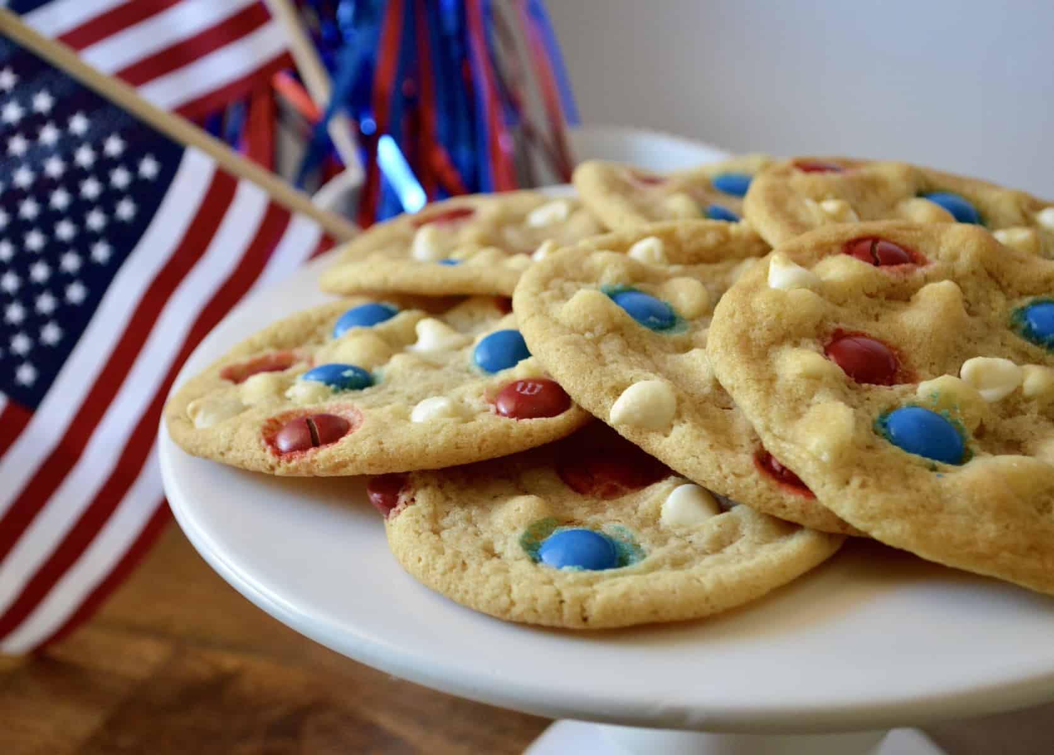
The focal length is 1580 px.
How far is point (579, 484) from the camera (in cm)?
25.4
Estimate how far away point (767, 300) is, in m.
0.252
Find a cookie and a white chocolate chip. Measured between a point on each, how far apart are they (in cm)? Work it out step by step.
Cookie: pixel (587, 536), depth ≈ 23.5 cm
White chocolate chip: pixel (954, 400), depth ≈ 23.9 cm
Difference in the image plane ≈ 5.9 cm
Depth difference = 23.9 − 23.5 = 0.4 cm
Straight-line distance = √(difference in the image plane² + depth difference²) = √(5.9² + 0.4²) = 5.9 cm
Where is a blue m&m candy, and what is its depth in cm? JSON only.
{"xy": [924, 433], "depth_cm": 23.3}
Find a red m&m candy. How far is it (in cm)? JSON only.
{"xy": [609, 469], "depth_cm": 25.6}
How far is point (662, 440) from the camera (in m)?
0.239
